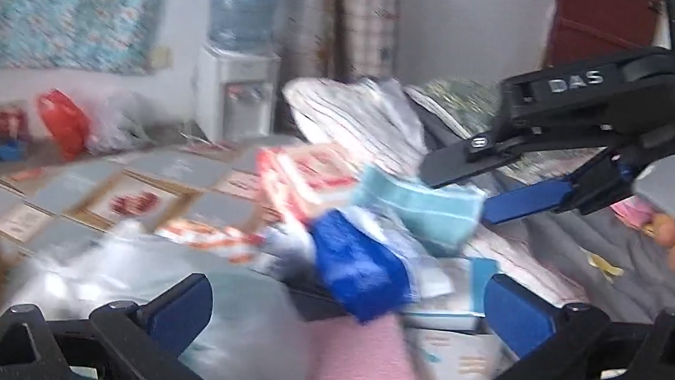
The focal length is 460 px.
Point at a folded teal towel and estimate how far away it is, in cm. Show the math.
Pixel: (432, 210)
Edges: (351, 200), (478, 226)
Apparent span = √((478 - 351)² + (226 - 200)²) = 130 px
True span ≈ 12.5 cm
Depth = focal length · true span / apparent span = 460 · 12.5 / 130 = 44.2 cm
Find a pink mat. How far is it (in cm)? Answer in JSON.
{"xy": [356, 359], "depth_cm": 29.8}
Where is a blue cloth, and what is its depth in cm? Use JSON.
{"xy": [356, 270], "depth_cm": 33.6}
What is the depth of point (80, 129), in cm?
145.5
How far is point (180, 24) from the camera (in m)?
1.62
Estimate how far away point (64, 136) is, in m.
1.41
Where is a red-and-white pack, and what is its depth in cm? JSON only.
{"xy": [304, 177], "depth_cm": 48.6}
